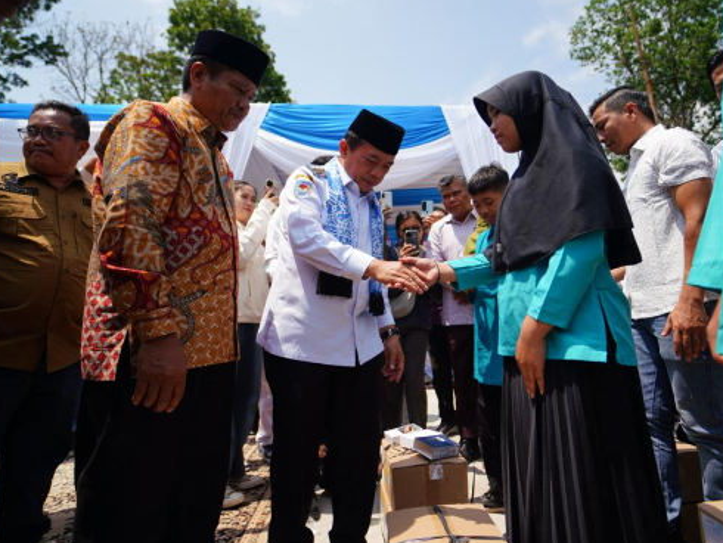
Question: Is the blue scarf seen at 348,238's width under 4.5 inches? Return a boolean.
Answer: false

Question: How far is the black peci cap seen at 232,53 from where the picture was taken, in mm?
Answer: Approximately 1711 millimetres.

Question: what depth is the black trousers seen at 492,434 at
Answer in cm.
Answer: The black trousers seen at 492,434 sits about 270.0 centimetres away.

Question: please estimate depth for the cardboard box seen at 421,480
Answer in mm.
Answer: Approximately 2389 millimetres.

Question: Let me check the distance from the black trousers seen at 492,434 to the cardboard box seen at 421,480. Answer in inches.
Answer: About 18.4 inches, straight-line.

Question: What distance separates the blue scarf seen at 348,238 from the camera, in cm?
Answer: Approximately 210.7 centimetres.

